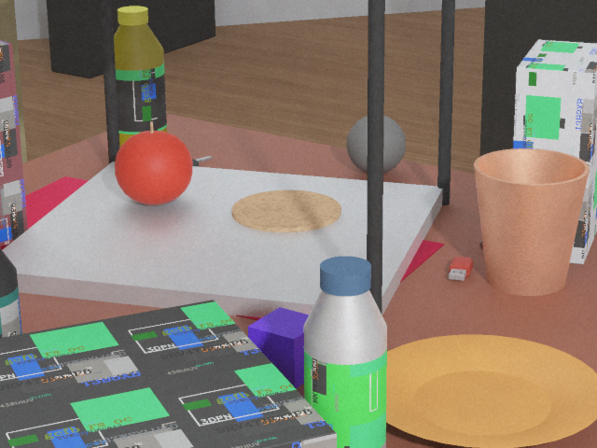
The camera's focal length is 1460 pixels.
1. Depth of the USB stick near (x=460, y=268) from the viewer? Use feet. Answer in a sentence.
The USB stick near (x=460, y=268) has a depth from the camera of 3.8 ft.
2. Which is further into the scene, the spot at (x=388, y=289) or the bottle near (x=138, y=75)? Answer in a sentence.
Depth comparison of the spot at (x=388, y=289) and the bottle near (x=138, y=75): the farther is the bottle near (x=138, y=75).
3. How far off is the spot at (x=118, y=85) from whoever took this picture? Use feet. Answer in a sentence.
The spot at (x=118, y=85) lies at roughly 4.8 ft from the camera.
